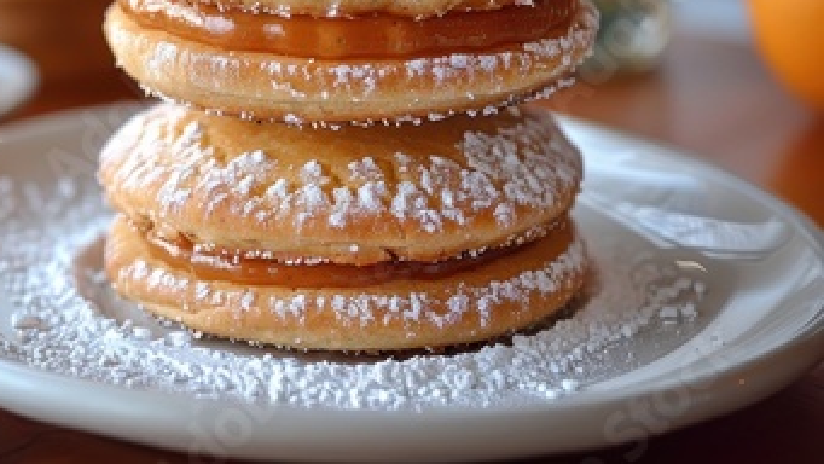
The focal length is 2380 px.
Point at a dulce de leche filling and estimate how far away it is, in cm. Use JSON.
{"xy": [351, 32], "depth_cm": 33.5}
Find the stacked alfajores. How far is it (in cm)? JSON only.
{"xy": [346, 95], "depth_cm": 33.4}
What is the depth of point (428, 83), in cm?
33.4
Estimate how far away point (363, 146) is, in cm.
34.8
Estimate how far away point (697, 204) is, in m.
0.390
